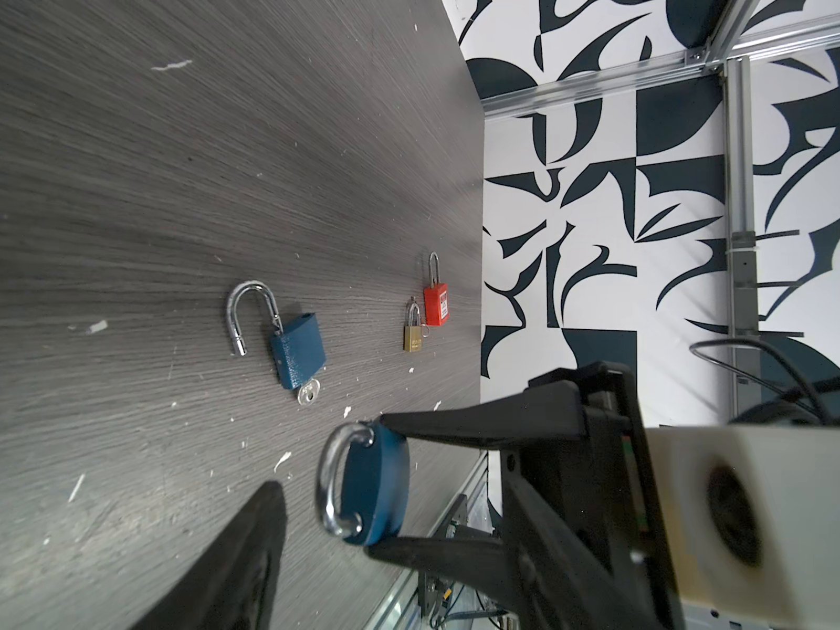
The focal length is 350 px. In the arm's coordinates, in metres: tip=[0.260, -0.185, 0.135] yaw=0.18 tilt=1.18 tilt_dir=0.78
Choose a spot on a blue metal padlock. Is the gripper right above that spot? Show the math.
Blue metal padlock: pixel (376, 473)
Spot straight below the gripper: (319, 488)
Gap right in the picture ≈ 0.026 m
Gap up in the picture ≈ -0.003 m
Picture right, in the arm's axes = (cos(yaw), sin(yaw)) = (cos(0.18), sin(0.18)) = (0.984, 0.179)
Picture up, in the arm's axes = (-sin(yaw), cos(yaw)) = (-0.179, 0.984)
Move = gap right × picture right + gap up × picture up = 0.026 × (0.984, 0.179) + (-0.003) × (-0.179, 0.984) = (0.026, 0.002) m
New position = tip + move = (0.260, -0.185) + (0.026, 0.002) = (0.286, -0.183) m
Length of the move = √(0.026² + 0.002²) = 0.026 m
Lined up (within 0.02 m)? 0.026 ≥ 0.02, so no
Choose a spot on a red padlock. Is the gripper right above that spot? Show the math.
Red padlock: pixel (436, 294)
Spot straight below the gripper: (319, 488)
Gap right in the picture ≈ 0.341 m
Gap up in the picture ≈ 0.088 m
Picture right, in the arm's axes = (cos(yaw), sin(yaw)) = (cos(0.18), sin(0.18)) = (0.984, 0.179)
Picture up, in the arm's axes = (-sin(yaw), cos(yaw)) = (-0.179, 0.984)
Move = gap right × picture right + gap up × picture up = 0.341 × (0.984, 0.179) + 0.088 × (-0.179, 0.984) = (0.320, 0.148) m
New position = tip + move = (0.260, -0.185) + (0.320, 0.148) = (0.580, -0.037) m
Length of the move = √(0.320² + 0.148²) = 0.353 m
Lined up (within 0.02 m)? 0.353 ≥ 0.02, so no
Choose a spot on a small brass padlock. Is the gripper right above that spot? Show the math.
Small brass padlock: pixel (415, 335)
Spot straight below the gripper: (319, 488)
Gap right in the picture ≈ 0.296 m
Gap up in the picture ≈ 0.040 m
Picture right, in the arm's axes = (cos(yaw), sin(yaw)) = (cos(0.18), sin(0.18)) = (0.984, 0.179)
Picture up, in the arm's axes = (-sin(yaw), cos(yaw)) = (-0.179, 0.984)
Move = gap right × picture right + gap up × picture up = 0.296 × (0.984, 0.179) + 0.040 × (-0.179, 0.984) = (0.284, 0.092) m
New position = tip + move = (0.260, -0.185) + (0.284, 0.092) = (0.544, -0.093) m
Length of the move = √(0.284² + 0.092²) = 0.299 m
Lined up (within 0.02 m)? 0.299 ≥ 0.02, so no
